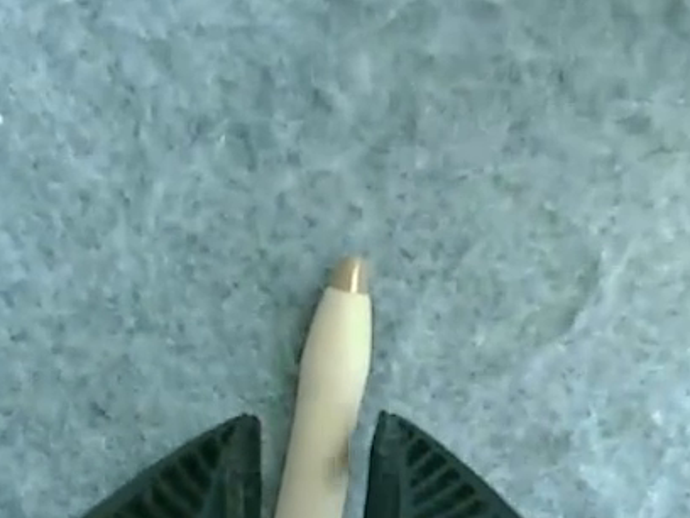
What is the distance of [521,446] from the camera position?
13.0 cm

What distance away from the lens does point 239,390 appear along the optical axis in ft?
0.413

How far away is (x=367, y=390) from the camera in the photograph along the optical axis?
128mm

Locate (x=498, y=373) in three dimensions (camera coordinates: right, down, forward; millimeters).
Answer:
(26, 19, 129)

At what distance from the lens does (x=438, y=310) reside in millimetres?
128

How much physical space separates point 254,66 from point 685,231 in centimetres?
7.7

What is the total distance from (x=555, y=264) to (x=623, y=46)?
0.123ft

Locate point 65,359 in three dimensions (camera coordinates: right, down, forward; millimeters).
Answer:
(-46, 17, 123)

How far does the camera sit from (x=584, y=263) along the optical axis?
0.130 m

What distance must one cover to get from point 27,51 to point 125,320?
0.046 meters

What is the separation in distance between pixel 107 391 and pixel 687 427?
0.324 feet

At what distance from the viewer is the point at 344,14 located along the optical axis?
0.126 m

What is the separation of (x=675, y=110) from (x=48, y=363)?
11.2 centimetres

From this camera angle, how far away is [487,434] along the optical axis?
129mm

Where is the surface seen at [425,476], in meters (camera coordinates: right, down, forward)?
(0.011, 0.031, 0.108)

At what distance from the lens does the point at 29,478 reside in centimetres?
12.3

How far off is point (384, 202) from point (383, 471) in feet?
0.144

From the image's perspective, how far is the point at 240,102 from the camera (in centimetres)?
12.5
